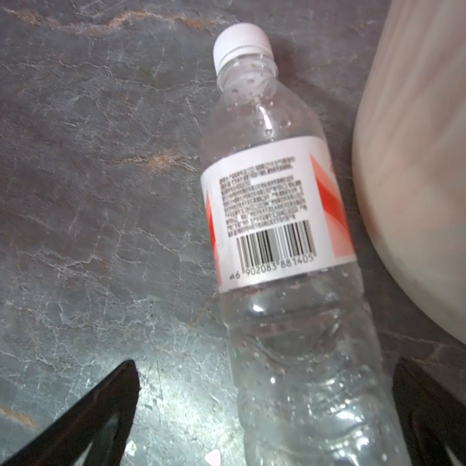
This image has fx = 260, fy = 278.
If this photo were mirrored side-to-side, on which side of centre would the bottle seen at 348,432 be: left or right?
left

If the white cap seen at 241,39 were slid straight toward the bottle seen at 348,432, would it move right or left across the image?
right

